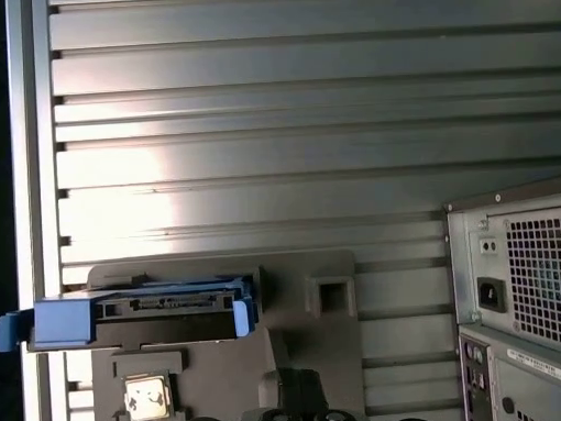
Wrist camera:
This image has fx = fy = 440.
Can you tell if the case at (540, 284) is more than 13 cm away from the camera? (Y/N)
Y

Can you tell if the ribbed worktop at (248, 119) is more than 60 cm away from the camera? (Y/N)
N

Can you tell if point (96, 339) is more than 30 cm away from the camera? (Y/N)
N

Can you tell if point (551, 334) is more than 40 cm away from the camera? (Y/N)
N

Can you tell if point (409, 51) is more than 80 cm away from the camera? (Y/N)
N

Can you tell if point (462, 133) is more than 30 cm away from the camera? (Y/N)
Y

